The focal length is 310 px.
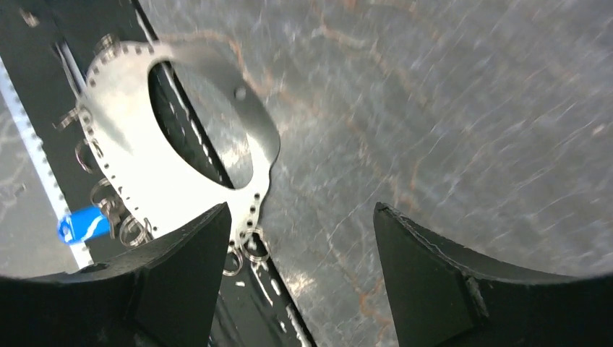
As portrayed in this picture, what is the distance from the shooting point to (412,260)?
3.89 inches

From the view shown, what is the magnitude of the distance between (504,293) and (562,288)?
0.47 inches

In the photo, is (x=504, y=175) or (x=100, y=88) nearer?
(x=504, y=175)

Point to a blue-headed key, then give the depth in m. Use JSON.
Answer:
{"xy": [82, 225], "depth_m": 0.226}

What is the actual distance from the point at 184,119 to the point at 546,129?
0.245 m

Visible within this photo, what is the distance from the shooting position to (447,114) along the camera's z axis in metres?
0.206

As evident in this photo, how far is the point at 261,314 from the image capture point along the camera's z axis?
211mm

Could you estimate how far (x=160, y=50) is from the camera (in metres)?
0.232

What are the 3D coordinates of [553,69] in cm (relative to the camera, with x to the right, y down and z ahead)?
(16.1, -6.8, 20.0)

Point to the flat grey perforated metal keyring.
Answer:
(123,160)

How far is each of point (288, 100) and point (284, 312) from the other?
5.72 inches

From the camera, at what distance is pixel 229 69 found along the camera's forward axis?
226mm

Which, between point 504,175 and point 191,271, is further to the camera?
point 504,175

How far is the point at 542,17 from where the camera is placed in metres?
0.203

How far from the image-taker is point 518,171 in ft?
0.652

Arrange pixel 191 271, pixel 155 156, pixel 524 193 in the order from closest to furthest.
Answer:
1. pixel 191 271
2. pixel 524 193
3. pixel 155 156

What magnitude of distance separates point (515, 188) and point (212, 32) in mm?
234

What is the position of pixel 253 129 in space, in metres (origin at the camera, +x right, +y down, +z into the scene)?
(-0.036, -0.032, 0.221)

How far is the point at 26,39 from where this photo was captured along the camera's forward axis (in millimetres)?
242
